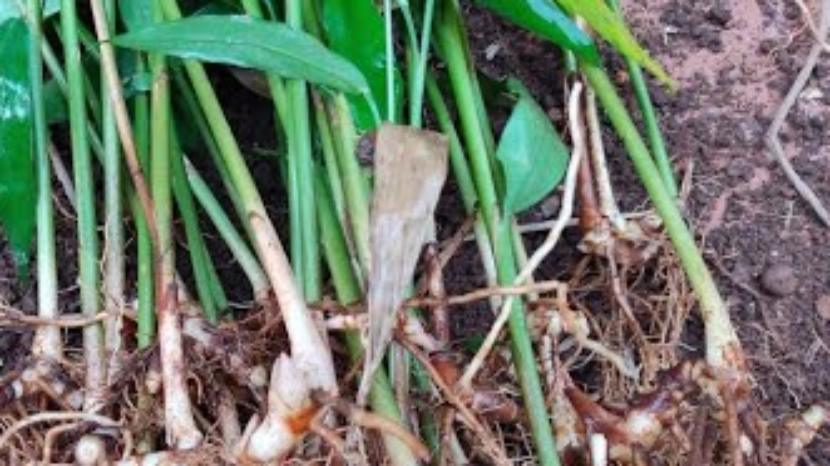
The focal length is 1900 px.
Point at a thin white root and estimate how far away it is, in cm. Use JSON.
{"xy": [542, 246], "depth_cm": 84.8}
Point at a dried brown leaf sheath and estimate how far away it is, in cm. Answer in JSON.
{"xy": [399, 226], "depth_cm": 75.6}
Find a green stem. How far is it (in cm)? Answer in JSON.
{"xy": [502, 256], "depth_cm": 85.8}
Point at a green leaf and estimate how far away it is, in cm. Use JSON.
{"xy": [6, 131], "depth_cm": 88.9}
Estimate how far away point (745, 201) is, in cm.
97.2
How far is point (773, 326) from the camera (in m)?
0.938
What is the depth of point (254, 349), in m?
0.839
